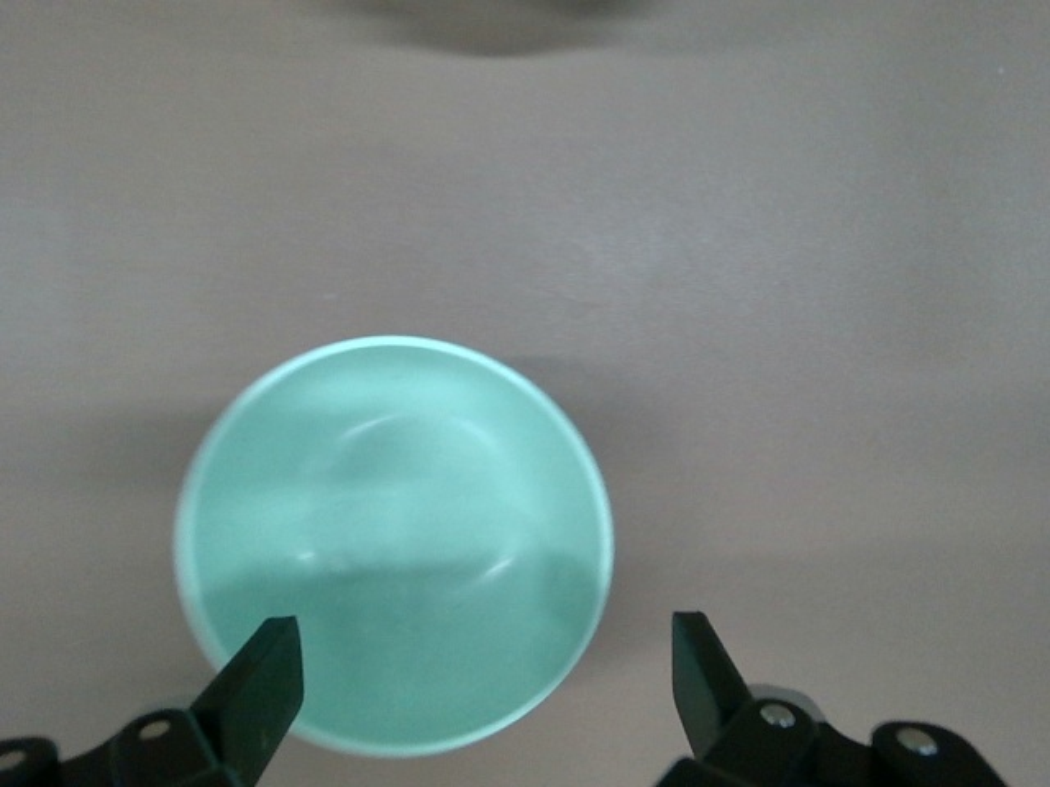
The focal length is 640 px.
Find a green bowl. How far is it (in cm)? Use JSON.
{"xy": [394, 541], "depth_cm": 23.1}
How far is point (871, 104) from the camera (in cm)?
23.4
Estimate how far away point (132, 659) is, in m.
0.235
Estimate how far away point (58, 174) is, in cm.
22.7
